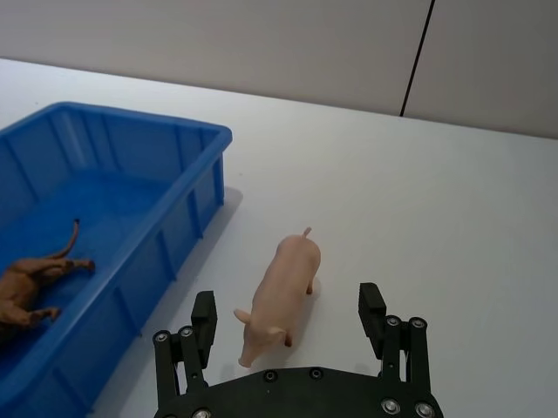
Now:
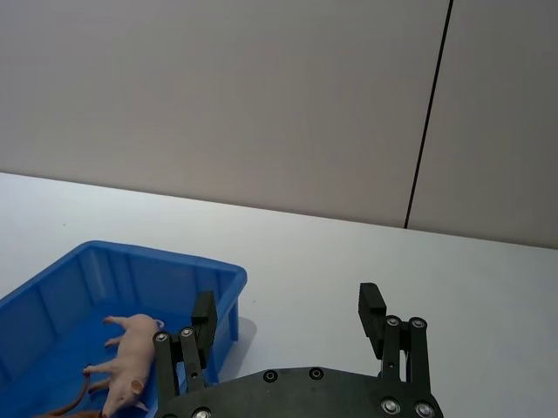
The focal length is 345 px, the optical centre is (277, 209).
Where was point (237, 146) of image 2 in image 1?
[223, 20]
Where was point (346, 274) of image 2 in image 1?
[336, 153]
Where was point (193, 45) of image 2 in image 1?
out of view
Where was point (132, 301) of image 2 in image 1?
[114, 169]
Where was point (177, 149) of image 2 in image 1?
[157, 24]
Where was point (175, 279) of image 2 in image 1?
[156, 143]
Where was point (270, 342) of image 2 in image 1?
[256, 208]
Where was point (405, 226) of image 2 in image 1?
[401, 114]
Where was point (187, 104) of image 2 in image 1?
out of view
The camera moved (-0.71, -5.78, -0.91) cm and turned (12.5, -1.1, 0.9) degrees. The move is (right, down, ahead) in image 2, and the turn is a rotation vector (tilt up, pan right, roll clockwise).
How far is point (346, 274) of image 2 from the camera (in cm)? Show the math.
Same point in image 1: (336, 153)
Lens distortion: small
Corrected for the turn = (336, 153) rotated by (-12.5, 1.1, -0.9) degrees = (342, 228)
Parallax in y = 228 - 274 = -46 px
Pixels from centre = 228 - 209 = 19 px
Depth = (focal length · move down - pixels from centre · move ahead) / parallax = (345 · (-5.78) - 19 · (-0.91)) / (-46) = (-1994.1 - (-17.29)) / (-46) = -1976.81 / (-46) = 43.0 cm
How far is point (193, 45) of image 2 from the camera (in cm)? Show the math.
Same point in image 1: out of view, so can't triangulate
Depth by eye ≈ 48.5 cm
